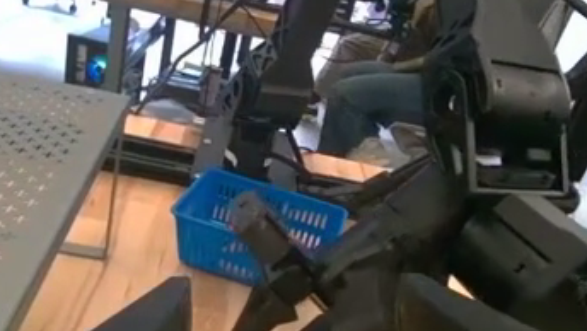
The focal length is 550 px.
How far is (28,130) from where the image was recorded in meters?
0.337

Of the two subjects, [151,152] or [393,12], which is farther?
[393,12]

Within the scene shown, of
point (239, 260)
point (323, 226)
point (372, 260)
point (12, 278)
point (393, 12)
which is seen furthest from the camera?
point (393, 12)

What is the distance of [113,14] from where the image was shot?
1816 mm

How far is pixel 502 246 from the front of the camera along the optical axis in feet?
0.976

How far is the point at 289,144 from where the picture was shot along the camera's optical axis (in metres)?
0.685

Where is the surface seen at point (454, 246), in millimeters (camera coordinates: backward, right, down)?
(-324, 92, 47)

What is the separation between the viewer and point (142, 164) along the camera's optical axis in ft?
2.127

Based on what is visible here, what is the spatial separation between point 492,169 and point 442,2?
0.109 meters

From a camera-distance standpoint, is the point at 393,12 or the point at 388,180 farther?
the point at 393,12

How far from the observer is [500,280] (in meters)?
0.289

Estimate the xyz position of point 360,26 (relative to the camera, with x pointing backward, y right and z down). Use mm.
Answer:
(-1982, 230, -480)

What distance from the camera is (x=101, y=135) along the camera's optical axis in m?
0.361

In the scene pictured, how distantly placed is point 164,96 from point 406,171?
2202 mm

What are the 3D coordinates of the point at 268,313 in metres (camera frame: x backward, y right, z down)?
(-0.346, -0.016, 0.094)

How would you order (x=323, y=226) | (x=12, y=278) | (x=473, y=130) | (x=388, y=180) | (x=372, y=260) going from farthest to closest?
(x=388, y=180) > (x=323, y=226) > (x=372, y=260) > (x=473, y=130) > (x=12, y=278)

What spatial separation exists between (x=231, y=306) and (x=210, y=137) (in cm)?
30.7

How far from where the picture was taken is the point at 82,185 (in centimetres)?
29.9

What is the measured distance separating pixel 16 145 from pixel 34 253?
0.357ft

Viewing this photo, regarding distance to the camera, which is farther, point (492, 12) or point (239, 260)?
point (239, 260)

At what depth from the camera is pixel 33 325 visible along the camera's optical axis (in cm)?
39.4

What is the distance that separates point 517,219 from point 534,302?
0.047 m

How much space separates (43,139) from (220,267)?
22.1 cm
